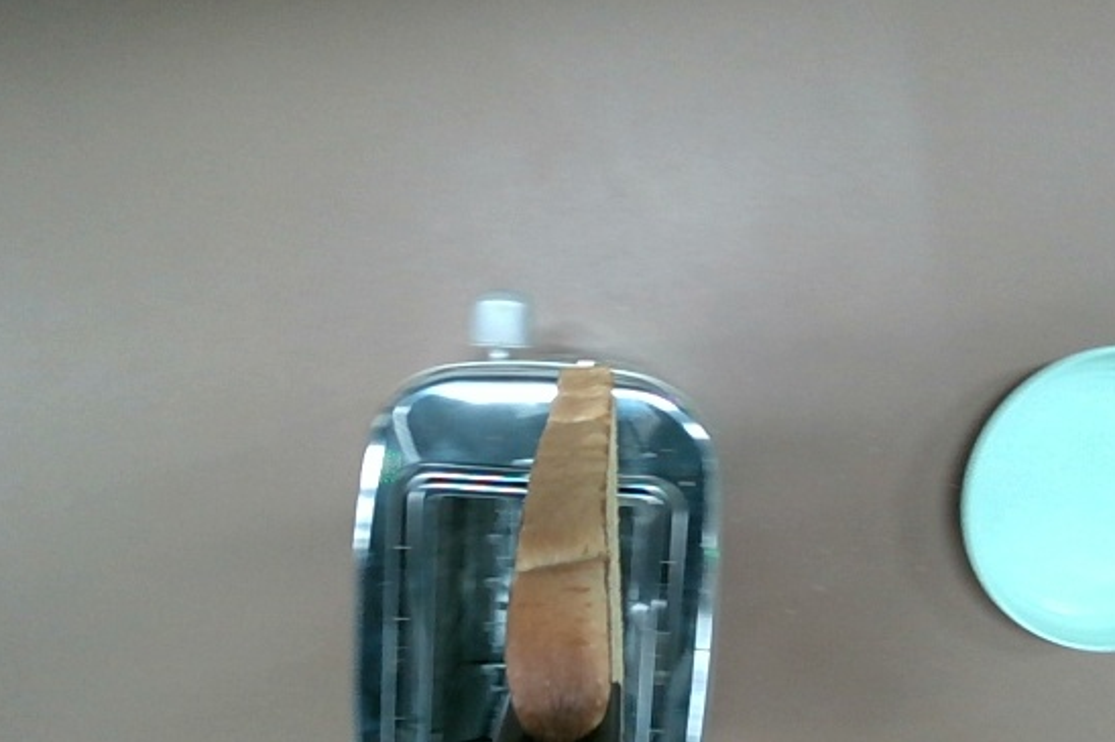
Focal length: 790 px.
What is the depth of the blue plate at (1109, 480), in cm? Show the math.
Physical size: about 19.9 cm
Edges: (1108, 348), (1108, 649)
Apparent size = 649 - 348 = 301 px
Depth = focal length * physical size / apparent size = 790 * 19.9 / 301 = 52.2 cm
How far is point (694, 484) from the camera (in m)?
0.332
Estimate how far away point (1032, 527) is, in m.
0.517
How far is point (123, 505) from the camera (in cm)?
51.0
